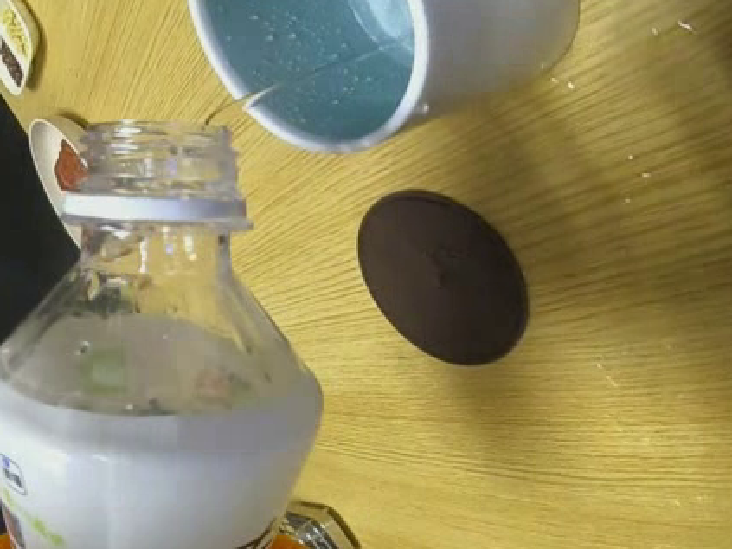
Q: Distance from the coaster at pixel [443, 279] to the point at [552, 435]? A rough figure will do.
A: That's roughly 119 millimetres.
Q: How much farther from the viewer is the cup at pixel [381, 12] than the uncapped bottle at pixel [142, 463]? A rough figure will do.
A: The cup at pixel [381, 12] is farther by 116 millimetres.
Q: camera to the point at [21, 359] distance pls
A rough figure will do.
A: It's about 77 millimetres away.
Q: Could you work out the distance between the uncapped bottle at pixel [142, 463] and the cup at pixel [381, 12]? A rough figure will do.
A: My estimate is 184 millimetres.
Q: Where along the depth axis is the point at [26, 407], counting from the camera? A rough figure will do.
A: 70 millimetres from the camera.
